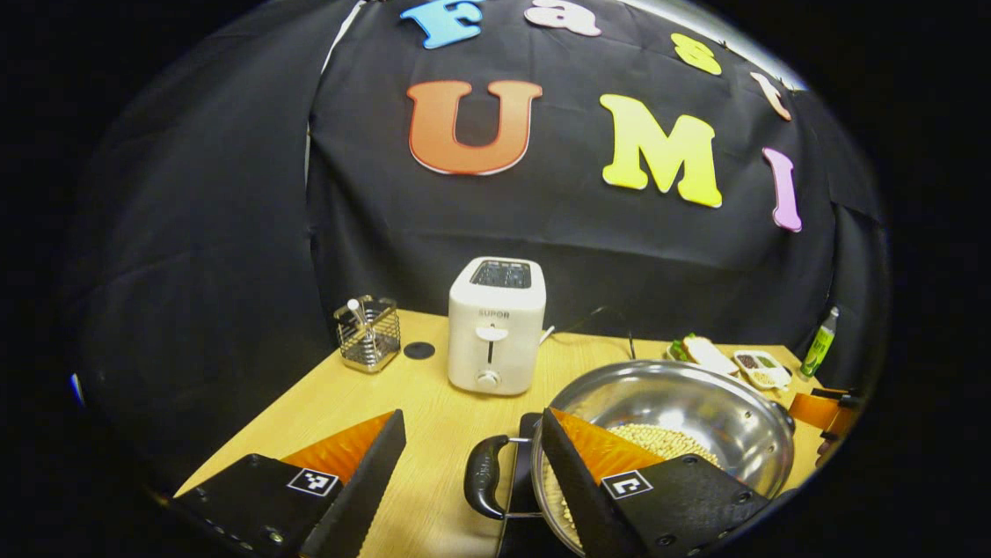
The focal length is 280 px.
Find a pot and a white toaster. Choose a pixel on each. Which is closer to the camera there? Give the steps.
Pot: pixel (671, 394), depth ≈ 25.1 cm
White toaster: pixel (499, 295), depth ≈ 30.0 cm
Compare the depths: 25.1 < 30.0
Answer: pot
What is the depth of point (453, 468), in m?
0.220
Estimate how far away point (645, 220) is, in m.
0.538
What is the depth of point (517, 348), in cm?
31.0
